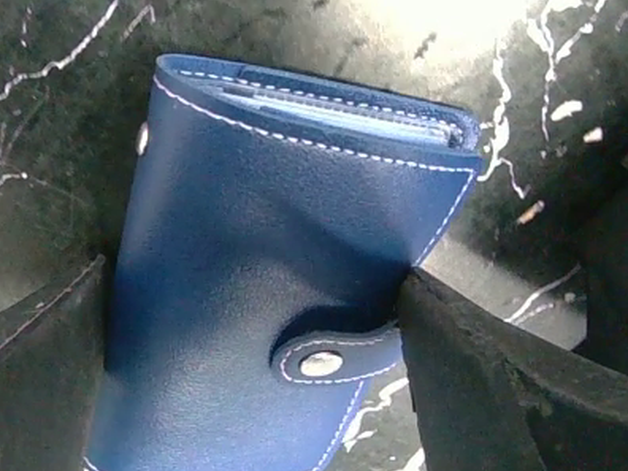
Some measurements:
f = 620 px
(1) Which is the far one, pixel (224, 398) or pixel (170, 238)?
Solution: pixel (224, 398)
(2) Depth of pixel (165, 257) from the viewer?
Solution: 12.4 centimeters
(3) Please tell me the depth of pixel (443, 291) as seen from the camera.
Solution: 12.9 centimeters
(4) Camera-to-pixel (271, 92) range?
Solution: 11.9 centimeters
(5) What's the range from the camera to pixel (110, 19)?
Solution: 11.4 centimeters
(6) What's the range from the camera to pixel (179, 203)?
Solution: 11.7 centimeters
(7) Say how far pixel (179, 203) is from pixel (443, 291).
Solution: 5.5 centimeters
